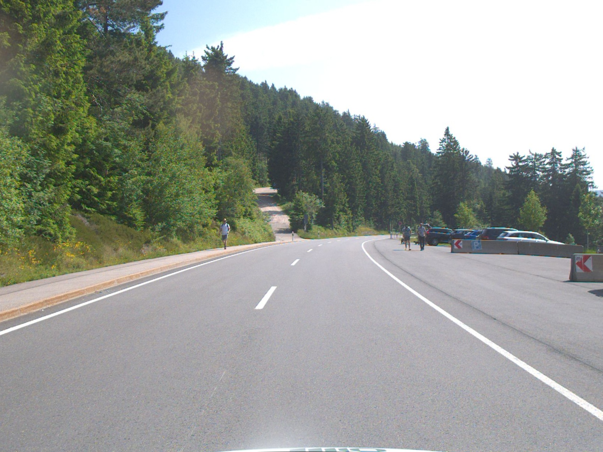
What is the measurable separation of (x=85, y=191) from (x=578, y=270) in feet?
71.2

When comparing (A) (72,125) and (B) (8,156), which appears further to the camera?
(A) (72,125)

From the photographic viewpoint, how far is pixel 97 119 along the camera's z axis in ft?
112

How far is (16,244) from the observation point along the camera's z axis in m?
18.0

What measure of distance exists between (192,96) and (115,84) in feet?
63.8

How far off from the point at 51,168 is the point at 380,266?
12801mm

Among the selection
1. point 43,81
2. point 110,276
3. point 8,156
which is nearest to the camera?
point 8,156

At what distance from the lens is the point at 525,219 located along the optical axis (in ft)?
166

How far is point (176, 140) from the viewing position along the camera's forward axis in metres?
39.7

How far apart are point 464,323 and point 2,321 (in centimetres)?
726

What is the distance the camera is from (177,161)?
3459 cm

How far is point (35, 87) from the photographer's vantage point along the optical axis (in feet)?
63.8

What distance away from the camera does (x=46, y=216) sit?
22138 mm

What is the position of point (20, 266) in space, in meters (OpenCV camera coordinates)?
(-8.04, 1.12, 17.50)

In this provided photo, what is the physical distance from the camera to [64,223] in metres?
22.7

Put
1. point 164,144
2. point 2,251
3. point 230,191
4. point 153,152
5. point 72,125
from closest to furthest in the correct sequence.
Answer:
point 2,251 → point 72,125 → point 164,144 → point 153,152 → point 230,191

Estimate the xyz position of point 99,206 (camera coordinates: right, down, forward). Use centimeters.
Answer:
(-972, -92, 2934)

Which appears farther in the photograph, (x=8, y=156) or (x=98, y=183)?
(x=98, y=183)

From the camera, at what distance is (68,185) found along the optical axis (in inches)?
1112

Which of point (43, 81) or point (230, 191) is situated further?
point (230, 191)

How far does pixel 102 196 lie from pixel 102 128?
6.40 meters

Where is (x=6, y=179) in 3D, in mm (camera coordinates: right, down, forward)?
(-6892, -1034, 14243)

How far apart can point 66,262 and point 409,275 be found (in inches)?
448
